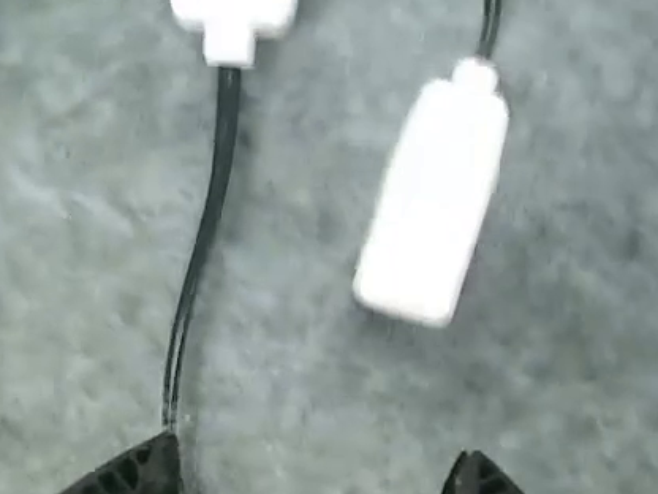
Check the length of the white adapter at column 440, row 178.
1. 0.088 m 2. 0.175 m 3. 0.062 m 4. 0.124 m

3. 0.062 m

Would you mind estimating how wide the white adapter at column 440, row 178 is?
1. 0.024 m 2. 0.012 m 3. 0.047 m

1. 0.024 m

